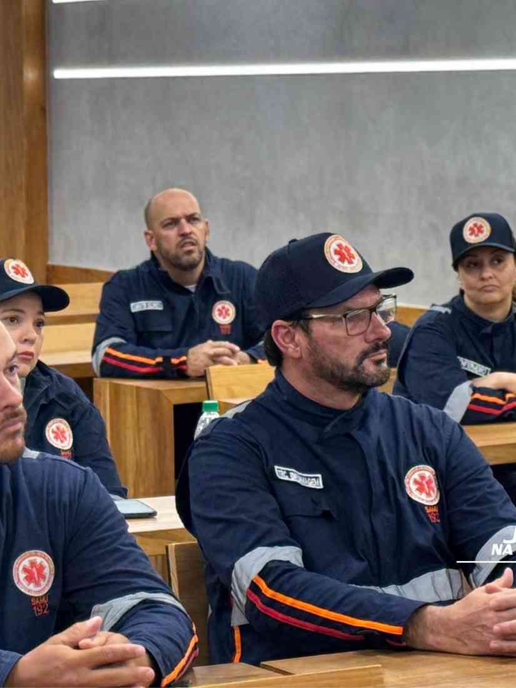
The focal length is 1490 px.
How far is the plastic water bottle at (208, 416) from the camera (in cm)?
414.8
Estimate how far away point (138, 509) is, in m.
3.301
